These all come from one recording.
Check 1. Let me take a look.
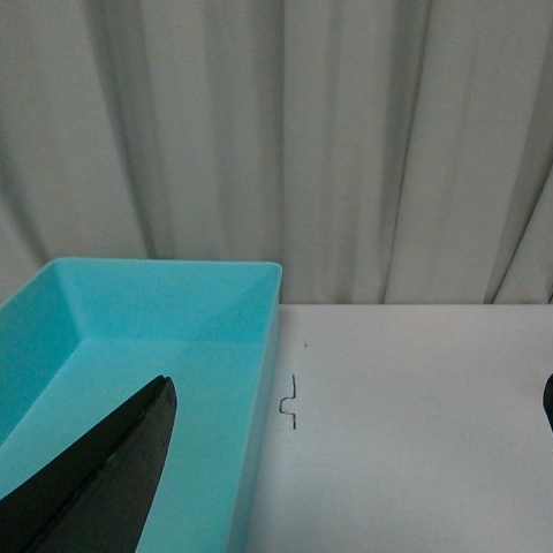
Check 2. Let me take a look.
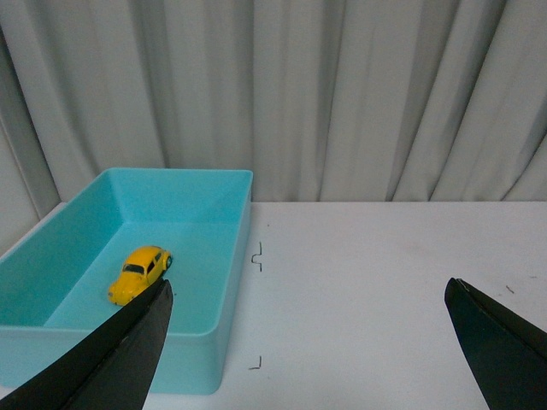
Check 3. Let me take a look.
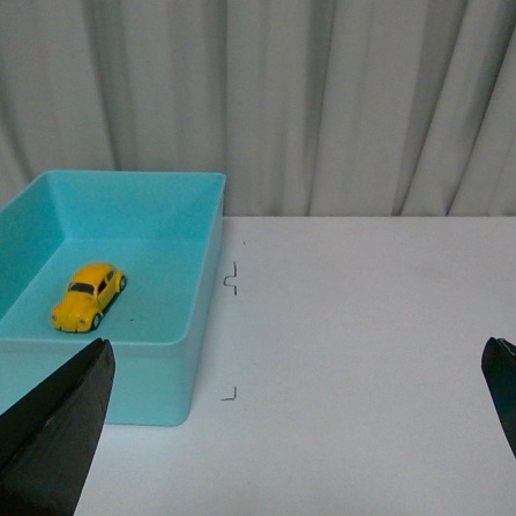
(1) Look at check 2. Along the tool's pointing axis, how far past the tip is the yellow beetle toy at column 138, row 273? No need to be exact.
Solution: It's 24 centimetres.
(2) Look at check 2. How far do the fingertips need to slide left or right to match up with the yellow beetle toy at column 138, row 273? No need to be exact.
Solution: Just about 17 centimetres left.
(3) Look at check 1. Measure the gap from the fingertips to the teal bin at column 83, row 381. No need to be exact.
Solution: The gap is 44 centimetres.
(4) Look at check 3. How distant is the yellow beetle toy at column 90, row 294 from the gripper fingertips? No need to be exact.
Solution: 40 centimetres from the fingertips.
